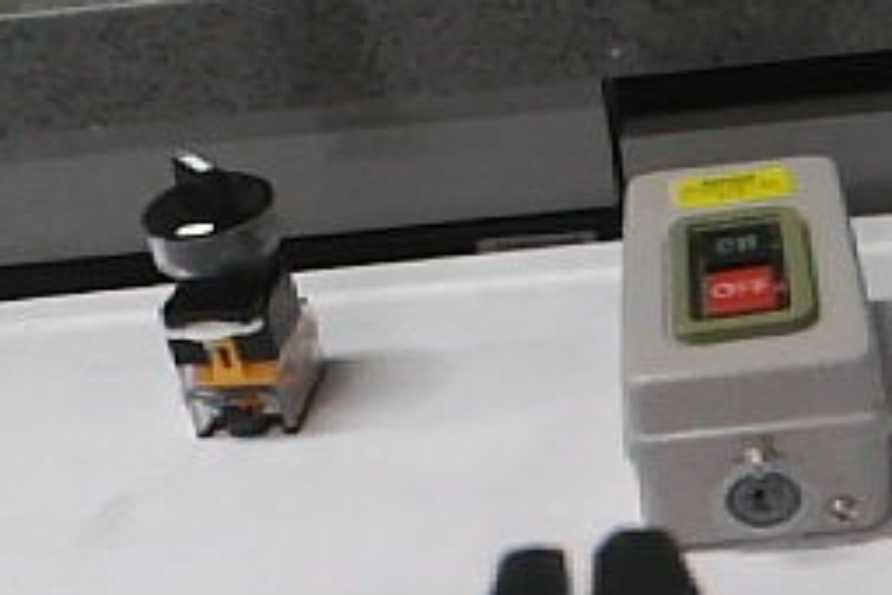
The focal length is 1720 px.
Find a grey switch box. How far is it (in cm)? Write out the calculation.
Position in the image: (760, 425)
Endpoints: (623, 364), (874, 341)
Apparent size = sqrt((874 - 623)^2 + (364 - 341)^2) = 252 px
Physical size: about 5.5 cm
Distance = focal length * physical size / apparent size = 1720 * 5.5 / 252 = 37.5 cm
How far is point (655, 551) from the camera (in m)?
0.111
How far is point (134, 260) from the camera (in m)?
0.556
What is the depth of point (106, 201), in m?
0.545
